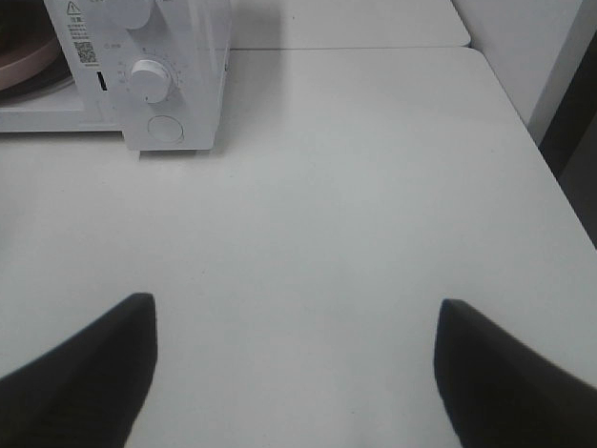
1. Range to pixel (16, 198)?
approx. 489 millimeters
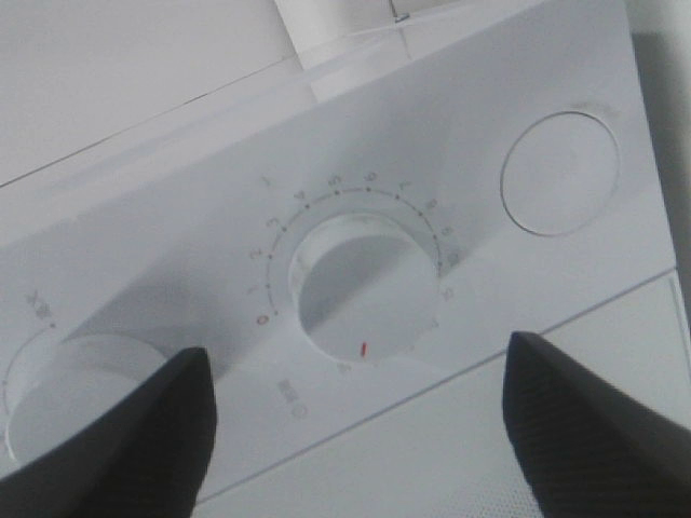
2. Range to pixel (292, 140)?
approx. 132 millimeters
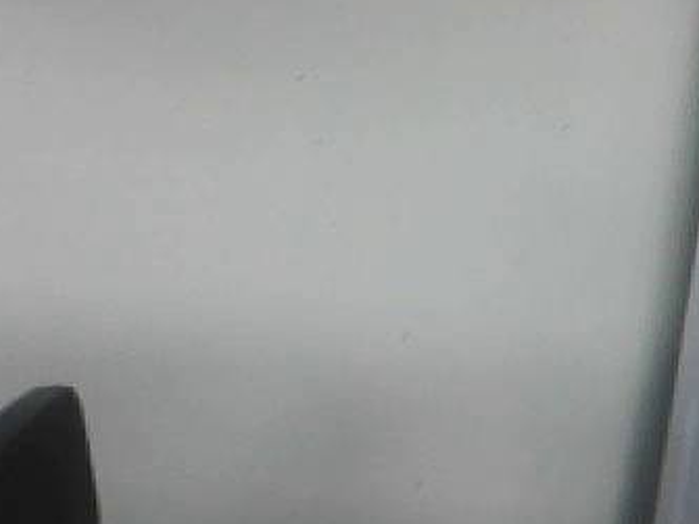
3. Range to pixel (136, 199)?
approx. 245 millimeters
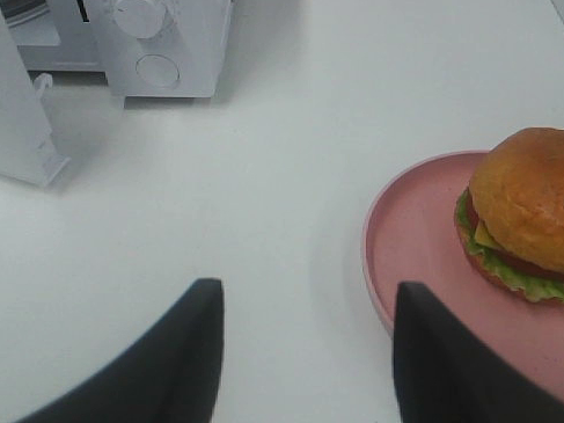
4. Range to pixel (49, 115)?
approx. 536 millimeters
